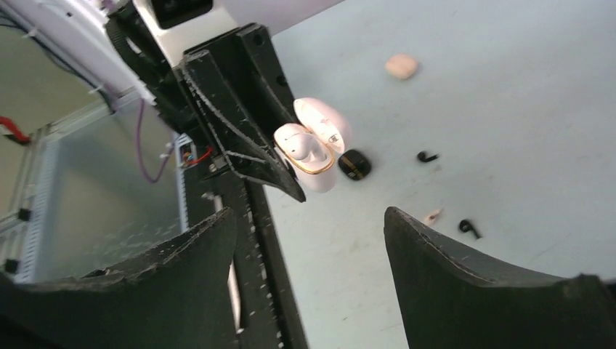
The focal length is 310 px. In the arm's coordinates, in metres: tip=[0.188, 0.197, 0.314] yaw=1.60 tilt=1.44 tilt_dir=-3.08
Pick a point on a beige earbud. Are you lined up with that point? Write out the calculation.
Beige earbud: at (432, 216)
Spot straight below the gripper: (377, 308)
Offset right in the picture ≈ 0.090 m
Offset up in the picture ≈ 0.115 m
Picture right, in the arm's axes = (cos(yaw), sin(yaw)) = (cos(1.60), sin(1.60)) = (-0.029, 1.000)
Picture up, in the arm's axes = (-sin(yaw), cos(yaw)) = (-1.000, -0.029)
Move = offset right * picture right + offset up * picture up = 0.090 * (-0.029, 1.000) + 0.115 * (-1.000, -0.029) = (-0.118, 0.087) m
Goal = tip + move = (0.188, 0.197) + (-0.118, 0.087) = (0.070, 0.284) m
Distance to move = sqrt((-0.118)^2 + 0.087^2) = 0.147 m
Lined up (within 0.02 m)? 0.147 >= 0.02, so no
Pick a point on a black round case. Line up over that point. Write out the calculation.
Black round case: at (355, 165)
Spot straight below the gripper: (377, 308)
Offset right in the picture ≈ -0.007 m
Offset up in the picture ≈ 0.204 m
Picture right, in the arm's axes = (cos(yaw), sin(yaw)) = (cos(1.60), sin(1.60)) = (-0.029, 1.000)
Picture up, in the arm's axes = (-sin(yaw), cos(yaw)) = (-1.000, -0.029)
Move = offset right * picture right + offset up * picture up = -0.007 * (-0.029, 1.000) + 0.204 * (-1.000, -0.029) = (-0.204, -0.013) m
Goal = tip + move = (0.188, 0.197) + (-0.204, -0.013) = (-0.016, 0.184) m
Distance to move = sqrt((-0.204)^2 + (-0.013)^2) = 0.204 m
Lined up before moving (within 0.02 m)? 0.204 >= 0.02, so no
